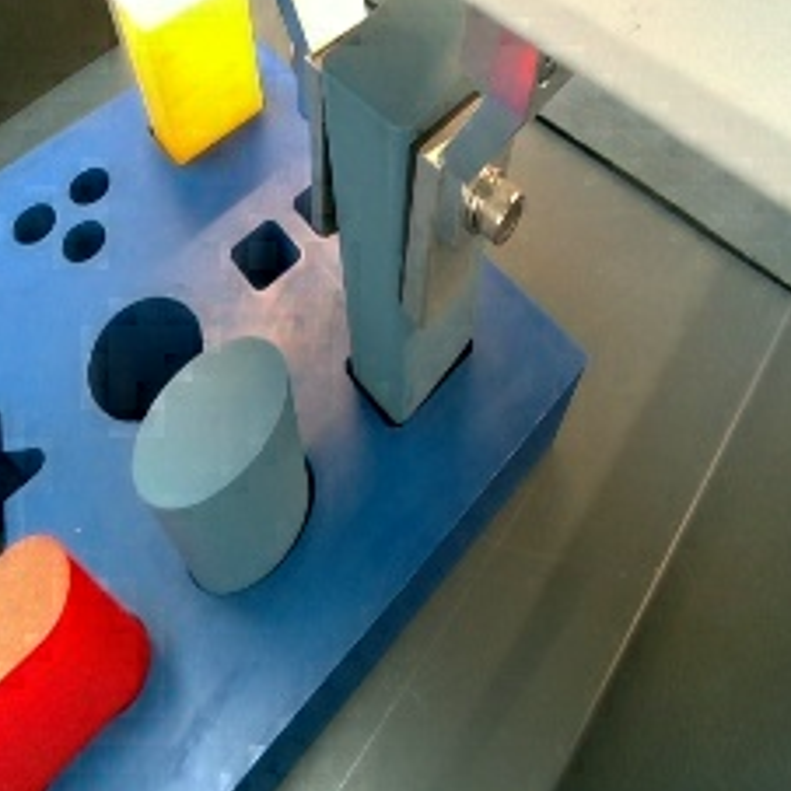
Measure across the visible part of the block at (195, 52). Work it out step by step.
True span ≈ 5.2 cm
Opposite edges: (134, 72), (251, 35)
Span in the image = √((251 - 134)² + (72 - 35)²) = 123 px
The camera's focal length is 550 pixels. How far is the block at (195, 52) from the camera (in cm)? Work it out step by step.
Depth = focal length · true span / span in the image = 550 · 5.2 / 123 = 23.3 cm
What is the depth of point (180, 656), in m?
0.160
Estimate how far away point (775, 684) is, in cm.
13.7
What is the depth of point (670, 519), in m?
0.222
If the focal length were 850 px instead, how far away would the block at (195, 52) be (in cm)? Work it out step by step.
Depth = focal length · true span / span in the image = 850 · 5.2 / 123 = 35.9 cm
